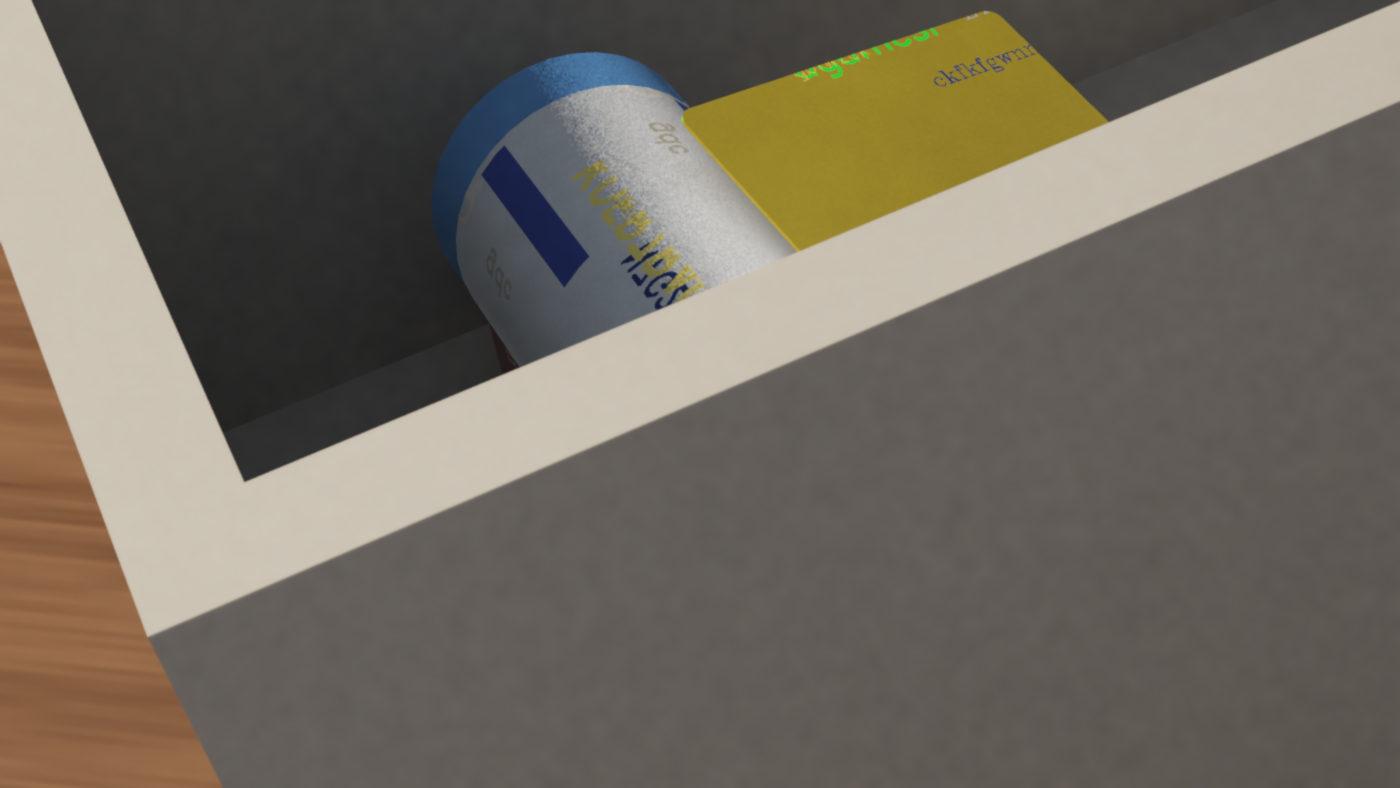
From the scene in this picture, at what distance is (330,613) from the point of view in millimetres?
216

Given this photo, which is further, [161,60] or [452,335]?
[452,335]

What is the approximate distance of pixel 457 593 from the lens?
223 millimetres

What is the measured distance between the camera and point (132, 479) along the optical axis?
0.222 meters

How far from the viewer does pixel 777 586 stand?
0.246 meters

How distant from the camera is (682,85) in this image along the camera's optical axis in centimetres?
52.2

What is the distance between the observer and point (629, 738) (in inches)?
9.92

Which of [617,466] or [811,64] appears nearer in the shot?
[617,466]

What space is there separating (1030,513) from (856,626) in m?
0.024

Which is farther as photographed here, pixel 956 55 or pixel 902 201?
pixel 956 55

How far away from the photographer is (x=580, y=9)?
0.495m

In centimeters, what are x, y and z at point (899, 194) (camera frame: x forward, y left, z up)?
(41.6, -3.8, 3.8)

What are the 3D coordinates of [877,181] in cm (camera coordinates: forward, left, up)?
(41.7, -3.4, 4.0)

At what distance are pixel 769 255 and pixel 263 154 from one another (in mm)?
139

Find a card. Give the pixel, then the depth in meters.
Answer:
(889, 126), 0.428 meters

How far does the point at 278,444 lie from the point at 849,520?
1.000ft

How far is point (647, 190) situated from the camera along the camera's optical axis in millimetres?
417

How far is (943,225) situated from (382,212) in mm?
293
